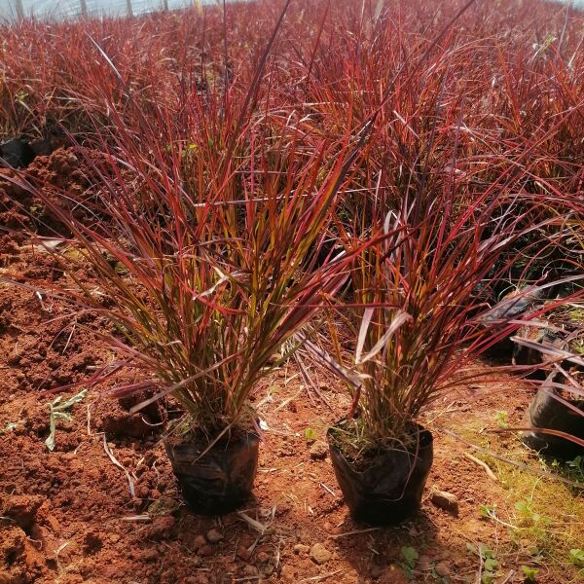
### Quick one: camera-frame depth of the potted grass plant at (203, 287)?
104.7 cm or so.

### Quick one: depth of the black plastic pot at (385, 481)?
102.4 cm or so.

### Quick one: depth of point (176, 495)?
111.4 cm or so.

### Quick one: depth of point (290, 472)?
117.1 cm or so.

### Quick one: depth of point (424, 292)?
97.9 cm or so.

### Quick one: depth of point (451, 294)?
99.3 cm or so.

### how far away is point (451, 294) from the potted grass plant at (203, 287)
Just about 29.8 cm.

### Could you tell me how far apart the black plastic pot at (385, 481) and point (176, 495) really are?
It's about 28.1 cm.

